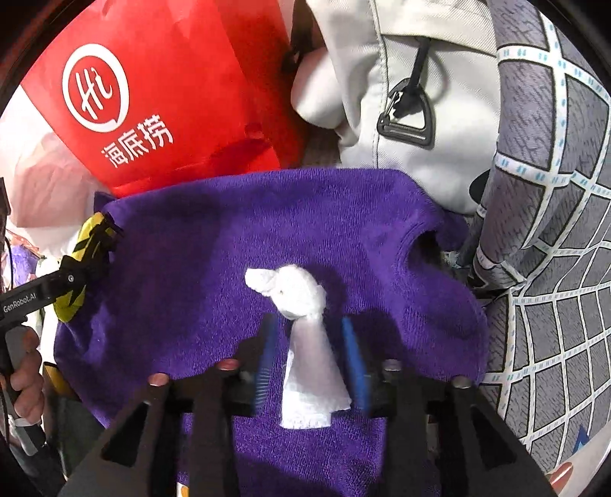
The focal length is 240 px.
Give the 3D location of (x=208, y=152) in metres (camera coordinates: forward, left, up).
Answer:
(0.145, 0.073, 0.077)

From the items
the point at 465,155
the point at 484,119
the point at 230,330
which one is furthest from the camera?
the point at 230,330

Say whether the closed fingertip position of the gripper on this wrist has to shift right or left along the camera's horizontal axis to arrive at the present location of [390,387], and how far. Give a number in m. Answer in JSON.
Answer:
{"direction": "right", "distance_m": 0.026}

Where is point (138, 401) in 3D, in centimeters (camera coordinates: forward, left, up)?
(5.2, 5.7, -4.6)

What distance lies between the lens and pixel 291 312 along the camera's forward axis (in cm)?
12.6

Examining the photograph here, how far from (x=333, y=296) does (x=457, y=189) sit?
0.332 feet

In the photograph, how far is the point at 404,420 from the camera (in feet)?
0.166

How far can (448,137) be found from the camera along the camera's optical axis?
0.099m

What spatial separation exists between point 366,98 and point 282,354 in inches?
6.27

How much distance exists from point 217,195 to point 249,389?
142mm

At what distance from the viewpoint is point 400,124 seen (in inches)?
4.32

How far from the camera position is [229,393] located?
6.7 centimetres

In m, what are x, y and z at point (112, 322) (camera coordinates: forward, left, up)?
(0.160, 0.189, -0.059)

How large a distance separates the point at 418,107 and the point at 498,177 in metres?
0.062

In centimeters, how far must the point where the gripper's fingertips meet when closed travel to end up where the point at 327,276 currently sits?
3.0

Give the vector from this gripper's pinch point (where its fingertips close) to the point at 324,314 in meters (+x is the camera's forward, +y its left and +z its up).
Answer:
(0.000, -0.007, 0.007)

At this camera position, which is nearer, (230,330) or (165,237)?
(230,330)

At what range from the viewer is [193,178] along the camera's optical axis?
0.167 m

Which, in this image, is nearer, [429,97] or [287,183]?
[429,97]

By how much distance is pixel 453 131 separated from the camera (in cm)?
9.6

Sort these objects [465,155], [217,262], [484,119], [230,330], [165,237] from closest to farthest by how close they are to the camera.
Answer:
1. [484,119]
2. [465,155]
3. [230,330]
4. [217,262]
5. [165,237]

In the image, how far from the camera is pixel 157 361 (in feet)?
0.455

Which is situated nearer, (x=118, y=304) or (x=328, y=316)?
(x=328, y=316)

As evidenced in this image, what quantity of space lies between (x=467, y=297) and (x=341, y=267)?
0.244 feet

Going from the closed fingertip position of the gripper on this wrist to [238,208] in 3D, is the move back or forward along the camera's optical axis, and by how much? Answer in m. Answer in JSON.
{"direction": "forward", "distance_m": 0.037}

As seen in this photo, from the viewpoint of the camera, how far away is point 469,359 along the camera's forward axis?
3.16 inches

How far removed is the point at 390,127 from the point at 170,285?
19.2 centimetres
